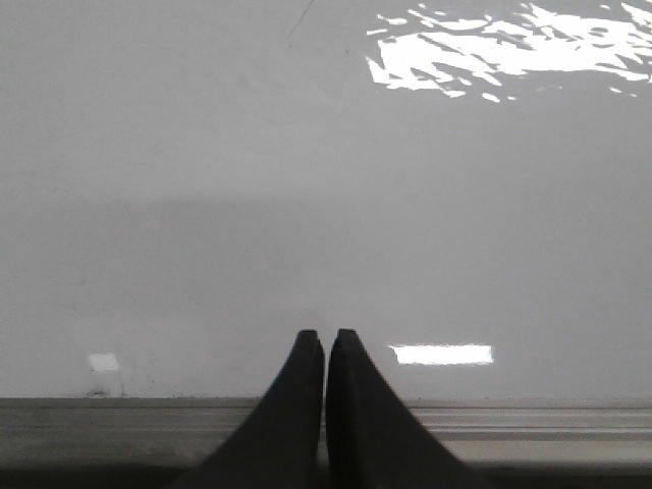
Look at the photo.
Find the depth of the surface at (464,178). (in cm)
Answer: 15.7 centimeters.
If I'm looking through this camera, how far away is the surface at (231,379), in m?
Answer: 0.153 meters.
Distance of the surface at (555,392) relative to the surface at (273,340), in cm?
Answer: 8.4 centimeters.
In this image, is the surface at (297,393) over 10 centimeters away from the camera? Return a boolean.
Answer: False
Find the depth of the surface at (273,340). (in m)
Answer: 0.154 meters.
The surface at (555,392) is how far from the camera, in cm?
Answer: 14.7 centimeters.
